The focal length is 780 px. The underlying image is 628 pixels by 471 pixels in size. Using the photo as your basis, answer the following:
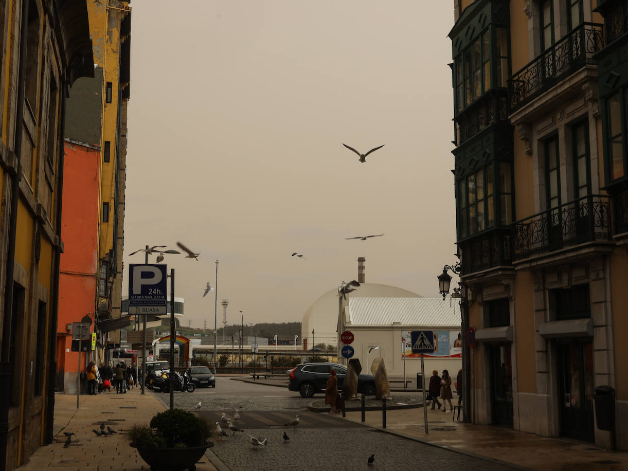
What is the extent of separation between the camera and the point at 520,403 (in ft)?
67.8

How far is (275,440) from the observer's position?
18.6m

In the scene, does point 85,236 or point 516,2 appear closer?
point 516,2

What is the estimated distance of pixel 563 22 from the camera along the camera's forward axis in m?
19.4

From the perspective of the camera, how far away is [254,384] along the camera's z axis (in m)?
54.5

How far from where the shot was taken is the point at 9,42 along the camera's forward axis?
10.3 m

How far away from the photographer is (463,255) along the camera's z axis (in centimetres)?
2442

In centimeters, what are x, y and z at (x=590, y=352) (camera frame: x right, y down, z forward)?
(645, 274, 1814)

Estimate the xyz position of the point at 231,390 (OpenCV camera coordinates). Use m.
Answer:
(-4.81, 8.98, 45.06)

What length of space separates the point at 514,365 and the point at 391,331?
3883 centimetres

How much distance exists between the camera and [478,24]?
23.3 meters

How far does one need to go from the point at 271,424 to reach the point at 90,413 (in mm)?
6759

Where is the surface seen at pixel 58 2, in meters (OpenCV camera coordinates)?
(-4.79, -4.38, 14.55)

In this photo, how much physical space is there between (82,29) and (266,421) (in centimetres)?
1295

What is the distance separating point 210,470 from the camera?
1333cm

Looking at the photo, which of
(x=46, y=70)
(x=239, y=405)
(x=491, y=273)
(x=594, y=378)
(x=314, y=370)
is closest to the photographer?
(x=46, y=70)

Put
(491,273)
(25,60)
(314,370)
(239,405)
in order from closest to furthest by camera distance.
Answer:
1. (25,60)
2. (491,273)
3. (239,405)
4. (314,370)

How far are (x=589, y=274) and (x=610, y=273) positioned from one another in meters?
0.69

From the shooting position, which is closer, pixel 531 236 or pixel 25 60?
pixel 25 60

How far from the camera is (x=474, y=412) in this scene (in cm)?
2347

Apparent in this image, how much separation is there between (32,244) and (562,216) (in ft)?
39.6

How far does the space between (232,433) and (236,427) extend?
1.05m
